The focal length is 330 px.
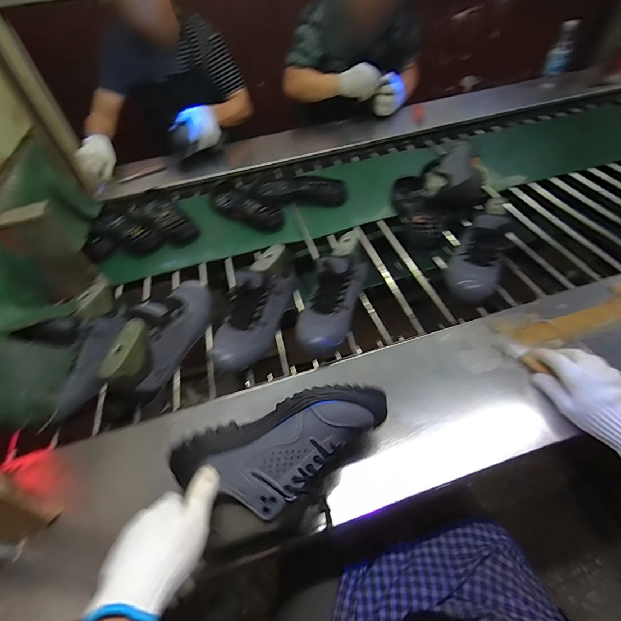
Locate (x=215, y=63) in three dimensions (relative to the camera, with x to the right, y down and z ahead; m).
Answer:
(-0.360, -0.933, 1.251)

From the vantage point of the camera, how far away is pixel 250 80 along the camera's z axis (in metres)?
1.83

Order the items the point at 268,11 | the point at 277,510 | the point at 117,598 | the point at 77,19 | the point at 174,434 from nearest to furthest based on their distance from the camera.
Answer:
the point at 117,598 < the point at 277,510 < the point at 174,434 < the point at 77,19 < the point at 268,11

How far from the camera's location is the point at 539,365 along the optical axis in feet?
1.78

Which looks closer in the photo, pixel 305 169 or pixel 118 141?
pixel 305 169

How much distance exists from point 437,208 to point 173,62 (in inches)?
44.99

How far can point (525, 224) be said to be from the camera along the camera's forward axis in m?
0.90

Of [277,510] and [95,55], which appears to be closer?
[277,510]

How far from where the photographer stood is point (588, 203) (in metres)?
0.97

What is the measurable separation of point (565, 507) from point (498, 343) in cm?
88.3

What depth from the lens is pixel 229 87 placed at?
129.4 cm

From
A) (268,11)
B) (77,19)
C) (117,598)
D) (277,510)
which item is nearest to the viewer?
(117,598)

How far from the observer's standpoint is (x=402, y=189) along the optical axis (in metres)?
1.01

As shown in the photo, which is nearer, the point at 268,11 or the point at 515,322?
the point at 515,322

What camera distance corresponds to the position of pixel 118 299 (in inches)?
32.20

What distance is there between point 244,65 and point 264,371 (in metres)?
1.69

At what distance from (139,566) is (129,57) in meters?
1.59

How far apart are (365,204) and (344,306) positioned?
67.2 centimetres

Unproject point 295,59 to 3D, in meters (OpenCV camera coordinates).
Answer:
(-0.058, -0.948, 1.251)

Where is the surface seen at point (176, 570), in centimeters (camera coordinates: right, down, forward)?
(-12.9, 24.9, 31.7)

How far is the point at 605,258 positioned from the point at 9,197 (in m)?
1.39

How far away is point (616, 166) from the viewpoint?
1.14m

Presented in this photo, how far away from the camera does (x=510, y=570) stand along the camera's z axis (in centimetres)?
50.5
